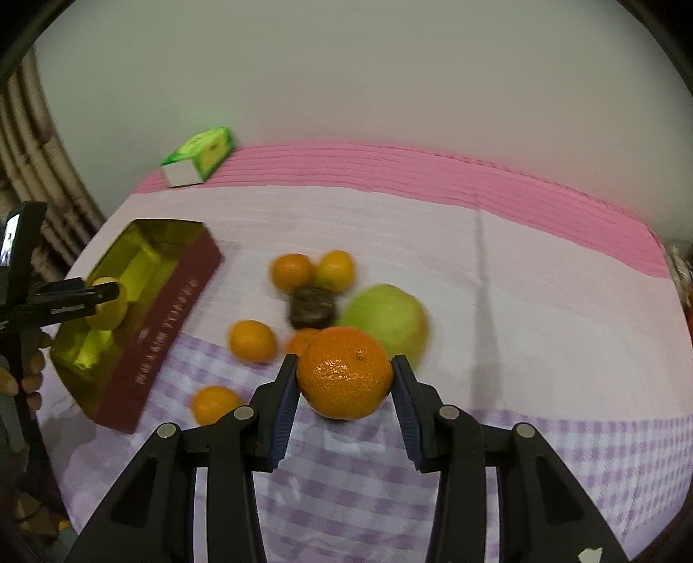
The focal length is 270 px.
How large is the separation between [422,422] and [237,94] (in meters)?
0.558

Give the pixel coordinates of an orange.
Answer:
(345, 373)

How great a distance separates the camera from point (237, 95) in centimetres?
37.1

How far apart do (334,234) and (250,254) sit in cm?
9.7

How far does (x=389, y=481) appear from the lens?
0.497ft

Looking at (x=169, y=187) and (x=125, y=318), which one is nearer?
(x=125, y=318)

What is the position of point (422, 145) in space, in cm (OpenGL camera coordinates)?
(13.3, 25.1, -38.9)

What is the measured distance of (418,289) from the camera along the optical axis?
241mm

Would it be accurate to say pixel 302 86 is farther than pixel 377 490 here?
Yes

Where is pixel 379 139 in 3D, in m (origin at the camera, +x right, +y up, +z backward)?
(0.061, 0.266, -0.402)

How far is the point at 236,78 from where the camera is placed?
1.114ft

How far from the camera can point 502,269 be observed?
0.806ft

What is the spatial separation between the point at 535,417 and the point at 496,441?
15.4 centimetres

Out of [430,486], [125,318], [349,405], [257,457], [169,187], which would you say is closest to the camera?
[257,457]

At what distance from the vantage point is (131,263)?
301 mm

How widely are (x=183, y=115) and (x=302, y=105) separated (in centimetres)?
29.1

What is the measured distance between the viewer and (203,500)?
140mm

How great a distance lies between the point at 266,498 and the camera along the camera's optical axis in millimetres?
146
